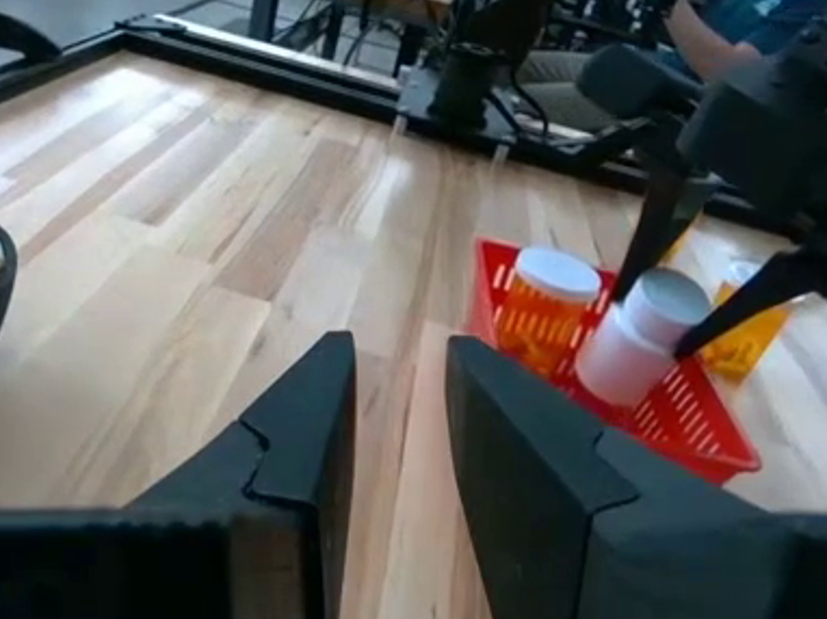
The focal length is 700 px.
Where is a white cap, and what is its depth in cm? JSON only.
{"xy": [548, 267], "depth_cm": 36.6}
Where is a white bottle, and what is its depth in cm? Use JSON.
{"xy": [626, 362], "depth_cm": 33.4}
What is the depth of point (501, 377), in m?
0.091
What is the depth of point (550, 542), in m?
0.074
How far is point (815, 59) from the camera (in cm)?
24.9
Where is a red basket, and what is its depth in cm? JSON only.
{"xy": [683, 425], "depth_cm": 33.5}
